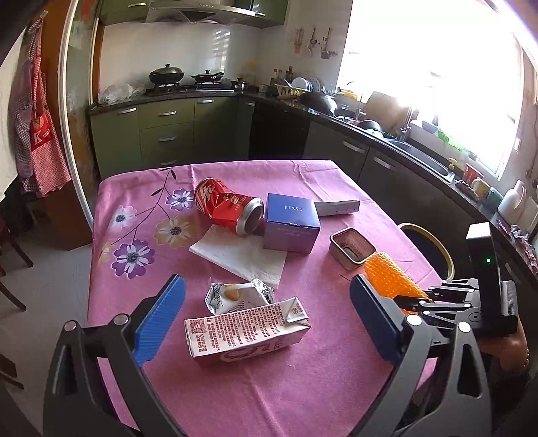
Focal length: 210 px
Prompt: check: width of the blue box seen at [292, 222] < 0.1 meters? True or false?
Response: true

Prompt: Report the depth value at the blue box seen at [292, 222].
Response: Approximately 28 centimeters.

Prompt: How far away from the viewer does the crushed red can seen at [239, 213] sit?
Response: It's roughly 29 centimeters from the lens.

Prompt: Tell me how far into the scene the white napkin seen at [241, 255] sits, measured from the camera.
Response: The white napkin seen at [241, 255] sits about 29 centimeters away.

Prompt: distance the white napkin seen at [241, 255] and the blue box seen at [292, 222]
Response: Roughly 8 centimeters in a straight line.

